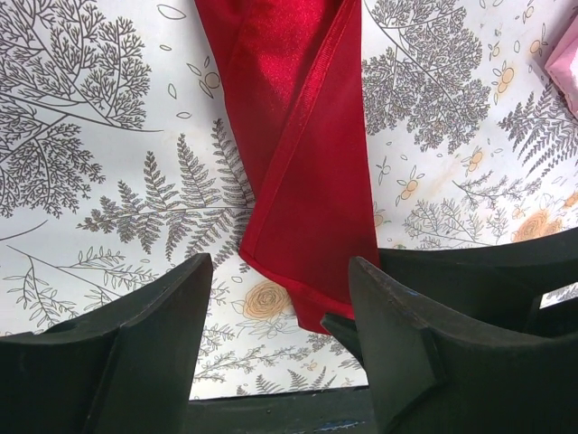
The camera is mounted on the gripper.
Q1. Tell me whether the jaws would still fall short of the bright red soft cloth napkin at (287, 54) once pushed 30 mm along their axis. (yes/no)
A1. yes

